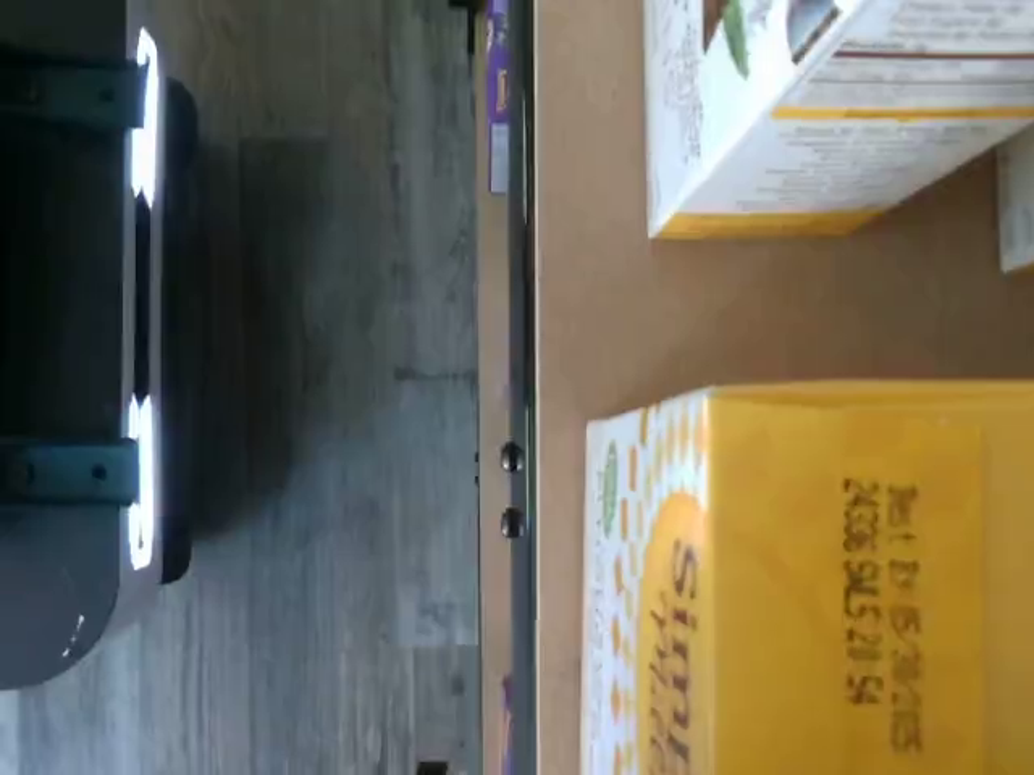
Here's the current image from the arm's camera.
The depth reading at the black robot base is 636 millimetres.
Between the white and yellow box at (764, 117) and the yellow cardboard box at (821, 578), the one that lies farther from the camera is the white and yellow box.
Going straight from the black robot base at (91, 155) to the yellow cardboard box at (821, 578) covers 636 millimetres.
